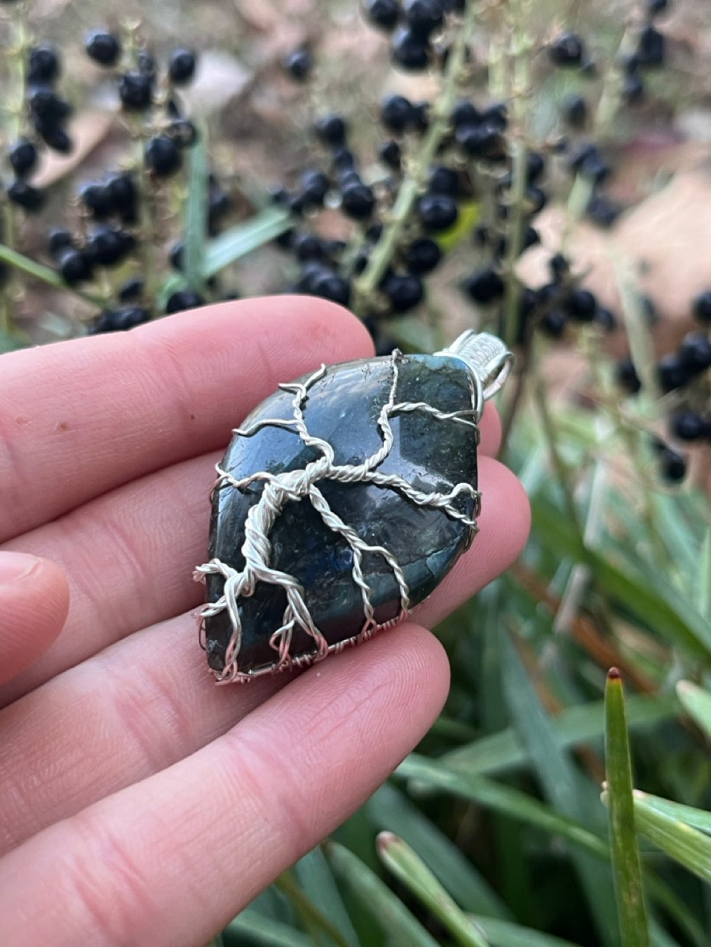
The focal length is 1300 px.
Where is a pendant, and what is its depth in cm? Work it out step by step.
Pixel: (342, 504)
Opposite edges: (212, 669), (481, 334)
Span in the image = √((481 - 212)² + (669 - 334)²) = 430 px
Actual span ≈ 4.4 cm
Distance from the camera = focal length · actual span / span in the image = 1300 · 4.4 / 430 = 13.3 cm
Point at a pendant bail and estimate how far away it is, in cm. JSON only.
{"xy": [483, 359], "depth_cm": 14.6}
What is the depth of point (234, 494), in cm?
13.3
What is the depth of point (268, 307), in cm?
14.9
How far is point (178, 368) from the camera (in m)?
0.145
